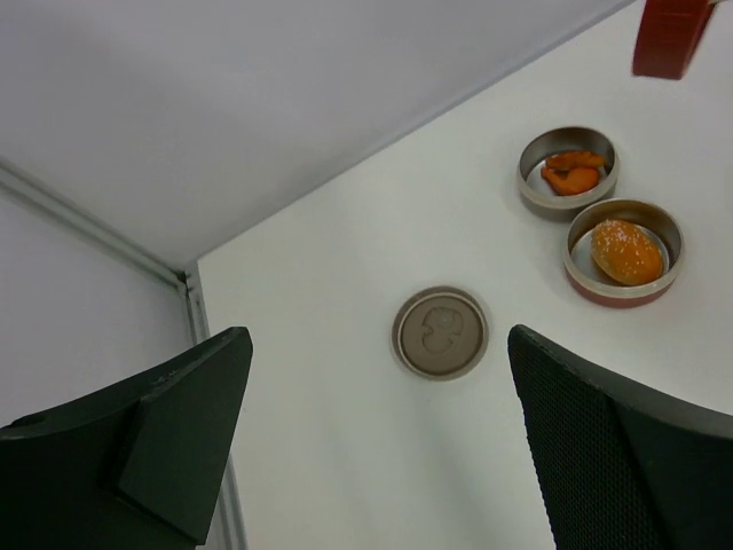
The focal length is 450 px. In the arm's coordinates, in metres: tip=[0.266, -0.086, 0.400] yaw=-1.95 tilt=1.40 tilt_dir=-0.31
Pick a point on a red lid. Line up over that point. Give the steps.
Red lid: at (672, 25)
Going straight down, the gripper lands at: (512, 466)
Offset right in the image ≈ 0.120 m
Offset up in the image ≈ 0.110 m
Image right, in the arm's axes = (cos(yaw), sin(yaw)) = (cos(-1.95), sin(-1.95)) = (-0.370, -0.929)
Image up, in the arm's axes = (-sin(yaw), cos(yaw)) = (0.929, -0.370)
Move = offset right × image right + offset up × image up = 0.120 × (-0.370, -0.929) + 0.110 × (0.929, -0.370) = (0.058, -0.152) m
Goal = tip + move = (0.266, -0.086) + (0.058, -0.152) = (0.324, -0.238) m
Length of the move = √(0.058² + (-0.152)²) = 0.163 m
Lined up to begin with (within 0.02 m)? 0.163 ≥ 0.02, so no
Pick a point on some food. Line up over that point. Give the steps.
Food: at (622, 251)
Going straight down, the gripper lands at: (512, 466)
Offset right in the image ≈ 0.146 m
Offset up in the image ≈ 0.195 m
Image right, in the arm's axes = (cos(yaw), sin(yaw)) = (cos(-1.95), sin(-1.95)) = (-0.370, -0.929)
Image up, in the arm's axes = (-sin(yaw), cos(yaw)) = (0.929, -0.370)
Move = offset right × image right + offset up × image up = 0.146 × (-0.370, -0.929) + 0.195 × (0.929, -0.370) = (0.127, -0.208) m
Goal = tip + move = (0.266, -0.086) + (0.127, -0.208) = (0.393, -0.294) m
Length of the move = √(0.127² + (-0.208)²) = 0.244 m
Lined up to begin with (within 0.02 m)? 0.244 ≥ 0.02, so no
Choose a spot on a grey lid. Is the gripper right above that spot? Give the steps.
Grey lid: at (439, 329)
Going straight down, the gripper lands at: (512, 466)
Offset right in the image ≈ -0.065 m
Offset up in the image ≈ 0.160 m
Image right, in the arm's axes = (cos(yaw), sin(yaw)) = (cos(-1.95), sin(-1.95)) = (-0.370, -0.929)
Image up, in the arm's axes = (-sin(yaw), cos(yaw)) = (0.929, -0.370)
Move = offset right × image right + offset up × image up = -0.065 × (-0.370, -0.929) + 0.160 × (0.929, -0.370) = (0.173, 0.001) m
Goal = tip + move = (0.266, -0.086) + (0.173, 0.001) = (0.439, -0.085) m
Length of the move = √(0.173² + 0.001²) = 0.173 m
Lined up (within 0.02 m)? 0.173 ≥ 0.02, so no
